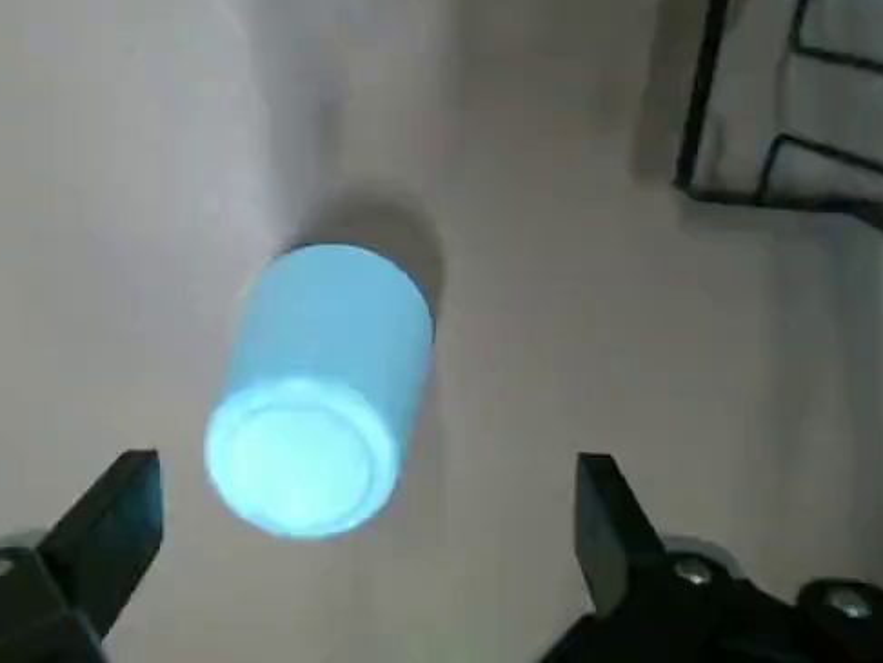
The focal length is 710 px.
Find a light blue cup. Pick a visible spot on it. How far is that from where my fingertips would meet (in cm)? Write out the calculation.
Where the fingertips would meet: pixel (372, 465), depth: about 15.6 cm
Light blue cup: pixel (311, 422), depth: about 18.5 cm
Ahead = object depth - fingertip depth = 18.5 - 15.6 = 2.9 cm
Right of the fingertips: about -1.8 cm
Down from the fingertips: about -0.2 cm
Straight-line distance = sqrt(ahead^2 + right^2 + down^2) = sqrt(2.9^2 + (-1.8)^2 + (-0.2)^2) = 3.4 cm
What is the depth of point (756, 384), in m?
0.277
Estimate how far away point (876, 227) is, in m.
0.255
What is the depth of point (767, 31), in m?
0.234
